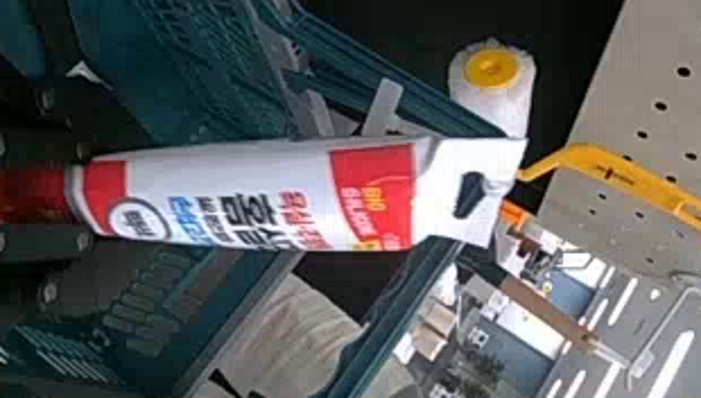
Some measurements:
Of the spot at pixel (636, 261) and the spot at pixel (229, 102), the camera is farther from the spot at pixel (636, 261).
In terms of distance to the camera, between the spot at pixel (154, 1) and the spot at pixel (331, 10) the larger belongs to the spot at pixel (331, 10).
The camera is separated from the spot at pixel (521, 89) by 9.4 inches.
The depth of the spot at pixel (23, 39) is 11.0 inches.
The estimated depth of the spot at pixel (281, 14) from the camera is 8.0 inches.
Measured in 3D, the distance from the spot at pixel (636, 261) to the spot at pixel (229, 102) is 14.1 inches.
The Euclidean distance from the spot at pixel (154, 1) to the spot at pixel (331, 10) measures 6.8 inches.
